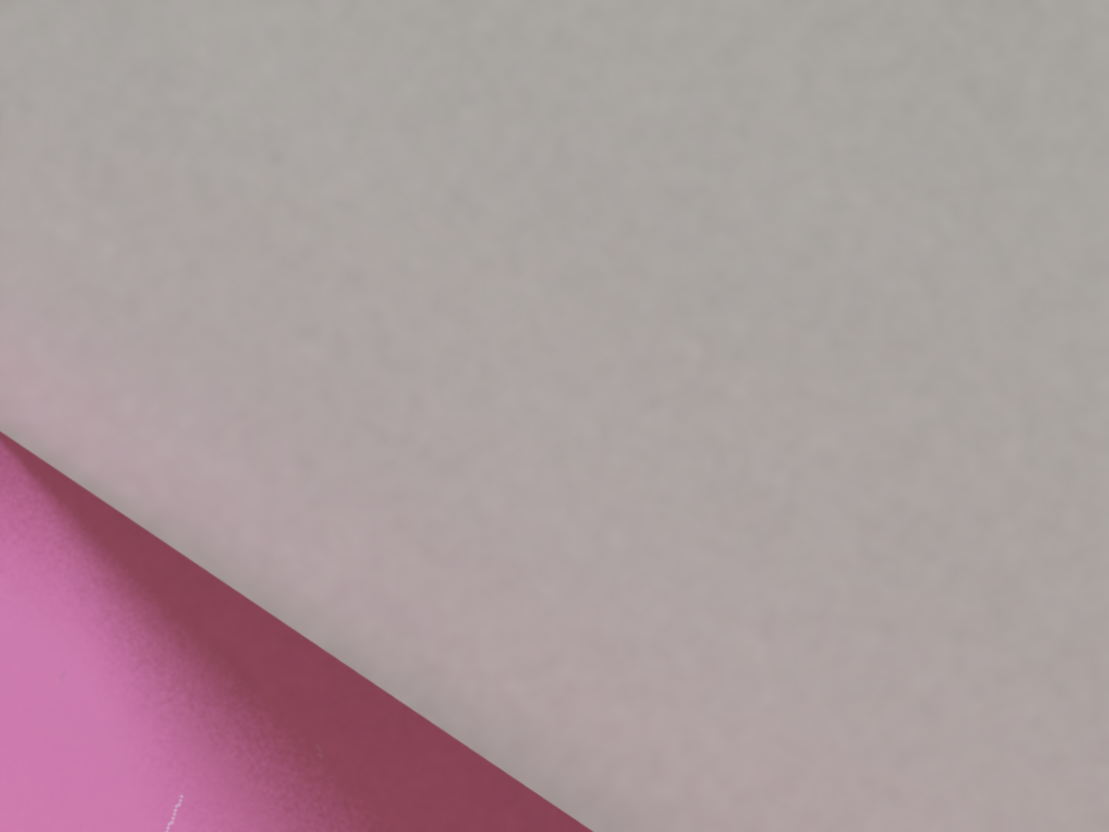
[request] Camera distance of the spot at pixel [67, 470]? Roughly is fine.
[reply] About 43 centimetres.
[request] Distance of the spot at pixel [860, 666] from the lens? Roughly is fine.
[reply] About 31 centimetres.
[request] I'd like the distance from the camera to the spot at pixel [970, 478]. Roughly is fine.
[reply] About 27 centimetres.
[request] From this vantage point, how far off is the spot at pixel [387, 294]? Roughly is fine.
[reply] About 32 centimetres.
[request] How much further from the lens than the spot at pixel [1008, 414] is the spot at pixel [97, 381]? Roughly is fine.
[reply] About 14 centimetres.
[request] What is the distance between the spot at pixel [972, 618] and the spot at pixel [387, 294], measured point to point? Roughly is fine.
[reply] About 8 centimetres.
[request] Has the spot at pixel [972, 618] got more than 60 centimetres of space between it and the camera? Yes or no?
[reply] No.
